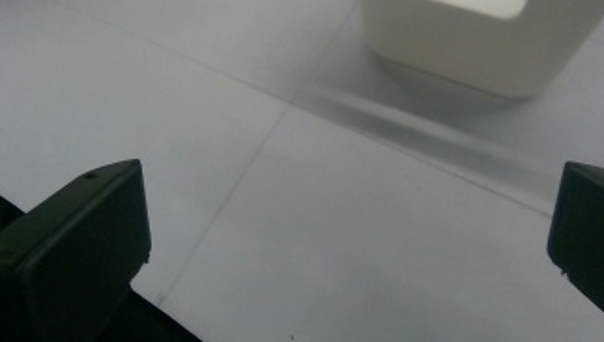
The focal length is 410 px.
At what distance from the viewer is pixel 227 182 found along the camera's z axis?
19.0 cm

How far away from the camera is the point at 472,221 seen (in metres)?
0.166

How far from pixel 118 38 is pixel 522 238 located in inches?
9.16

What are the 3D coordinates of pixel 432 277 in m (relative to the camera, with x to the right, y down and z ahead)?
(0.052, 0.042, 0.161)

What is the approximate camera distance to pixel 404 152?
7.15 inches

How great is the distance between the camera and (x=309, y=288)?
0.167m

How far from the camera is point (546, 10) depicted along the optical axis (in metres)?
0.124

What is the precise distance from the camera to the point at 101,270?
2.89 inches

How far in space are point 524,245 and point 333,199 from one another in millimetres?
78

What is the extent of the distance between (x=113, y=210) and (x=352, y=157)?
0.404 ft

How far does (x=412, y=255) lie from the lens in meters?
0.165

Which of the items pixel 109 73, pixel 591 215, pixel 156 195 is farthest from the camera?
pixel 109 73

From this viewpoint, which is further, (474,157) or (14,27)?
(14,27)

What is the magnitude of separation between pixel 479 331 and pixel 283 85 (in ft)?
0.455

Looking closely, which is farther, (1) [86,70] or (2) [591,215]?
(1) [86,70]

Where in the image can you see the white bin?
[492,4]

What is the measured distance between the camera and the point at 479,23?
0.462 ft

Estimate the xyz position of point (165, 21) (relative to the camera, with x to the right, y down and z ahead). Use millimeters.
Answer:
(-79, -87, 234)
